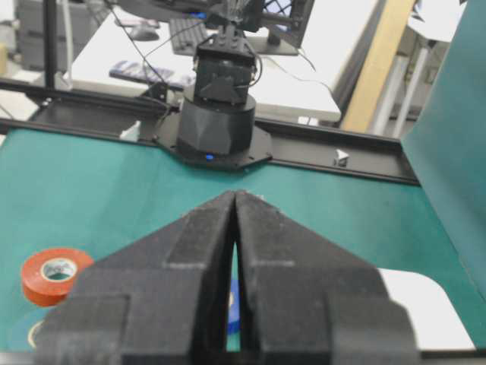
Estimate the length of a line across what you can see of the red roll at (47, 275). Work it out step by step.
Real size: about 6.8 cm
Edge pixels: (29, 299), (69, 248)
Apparent size = sqrt((69 - 29)^2 + (299 - 248)^2) = 65 px
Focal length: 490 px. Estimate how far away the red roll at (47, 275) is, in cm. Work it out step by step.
Depth = focal length * real size / apparent size = 490 * 6.8 / 65 = 51.3 cm
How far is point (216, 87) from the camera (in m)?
0.743
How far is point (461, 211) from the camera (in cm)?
69.1
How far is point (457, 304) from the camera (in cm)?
59.5
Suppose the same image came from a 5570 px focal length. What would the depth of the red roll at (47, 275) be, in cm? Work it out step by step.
Depth = focal length * real size / apparent size = 5570 * 6.8 / 65 = 582.7 cm
